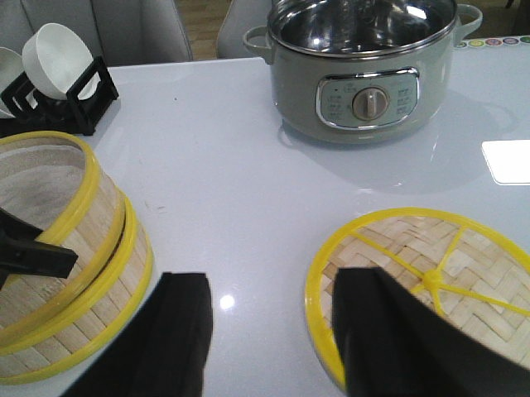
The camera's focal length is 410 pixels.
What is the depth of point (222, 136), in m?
0.624
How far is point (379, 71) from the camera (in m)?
0.463
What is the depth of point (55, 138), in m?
0.442
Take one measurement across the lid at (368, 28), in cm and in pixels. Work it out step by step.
Actual span ~ 22.1 cm
Edge pixels: (269, 28), (451, 28)
Span in the image = 451 - 269 = 182 px
